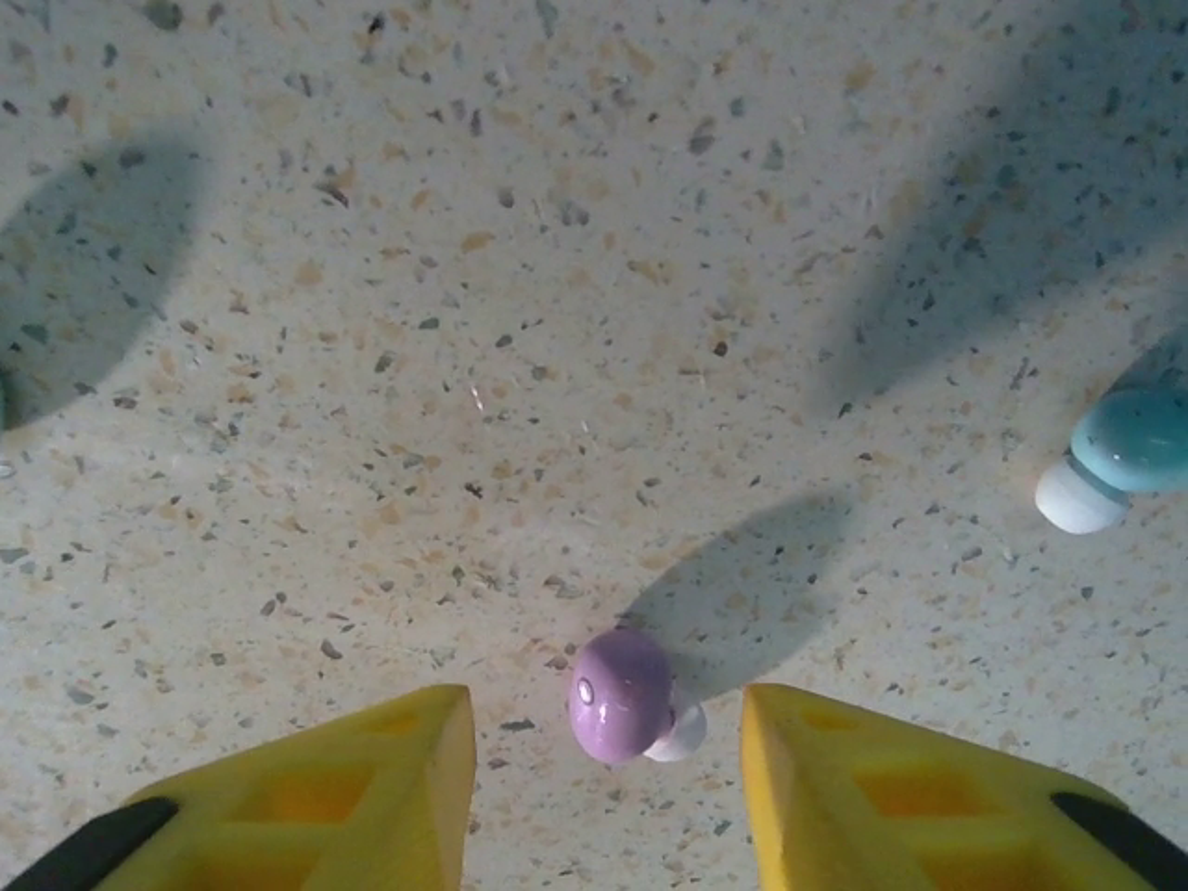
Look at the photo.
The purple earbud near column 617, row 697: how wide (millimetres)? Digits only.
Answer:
18
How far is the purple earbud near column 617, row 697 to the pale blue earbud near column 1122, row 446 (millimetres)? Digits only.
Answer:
81
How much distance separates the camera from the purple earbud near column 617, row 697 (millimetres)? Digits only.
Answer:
105
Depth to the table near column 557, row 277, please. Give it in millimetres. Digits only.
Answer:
96
